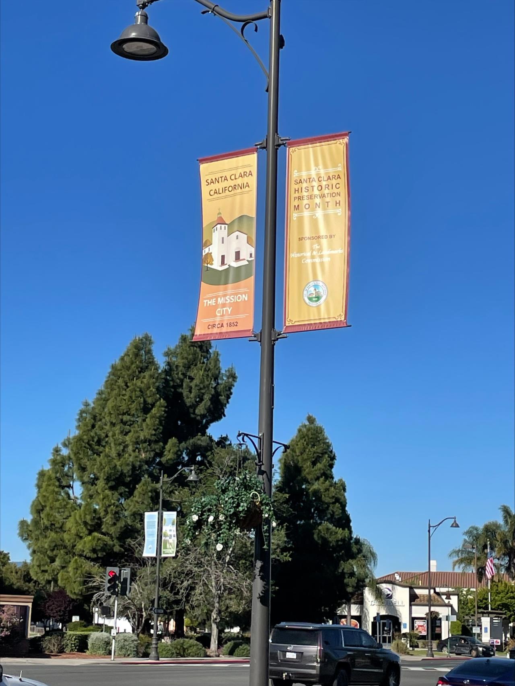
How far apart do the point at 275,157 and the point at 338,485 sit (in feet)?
180

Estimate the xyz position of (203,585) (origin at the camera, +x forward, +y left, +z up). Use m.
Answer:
(49.78, 3.06, -13.81)

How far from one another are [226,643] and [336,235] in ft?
156

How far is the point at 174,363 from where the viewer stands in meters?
62.4

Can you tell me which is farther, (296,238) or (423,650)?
(423,650)

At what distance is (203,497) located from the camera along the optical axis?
996cm

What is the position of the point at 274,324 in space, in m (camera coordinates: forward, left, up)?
(9.16, -0.17, 0.19)

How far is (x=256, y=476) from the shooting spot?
9359 mm

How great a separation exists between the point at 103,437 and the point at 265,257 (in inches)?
1932

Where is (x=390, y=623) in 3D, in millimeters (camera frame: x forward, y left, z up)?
(77438, -11812, -24871)

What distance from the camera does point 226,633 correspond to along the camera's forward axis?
5659cm

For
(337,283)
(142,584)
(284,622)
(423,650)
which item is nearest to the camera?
(337,283)

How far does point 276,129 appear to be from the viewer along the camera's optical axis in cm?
966

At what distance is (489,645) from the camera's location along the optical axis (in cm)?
6181

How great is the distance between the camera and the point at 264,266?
9.34 metres

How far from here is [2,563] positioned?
64250 millimetres

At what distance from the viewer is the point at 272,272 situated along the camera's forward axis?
924cm

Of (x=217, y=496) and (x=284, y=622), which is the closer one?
(x=217, y=496)

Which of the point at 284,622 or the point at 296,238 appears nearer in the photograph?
the point at 296,238

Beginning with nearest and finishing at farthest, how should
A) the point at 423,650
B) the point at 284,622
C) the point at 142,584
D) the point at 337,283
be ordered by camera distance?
the point at 337,283, the point at 284,622, the point at 142,584, the point at 423,650

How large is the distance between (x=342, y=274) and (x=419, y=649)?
6919 cm

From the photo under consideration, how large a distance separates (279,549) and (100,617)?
13.1 m

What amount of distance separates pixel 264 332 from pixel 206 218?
72.8 inches
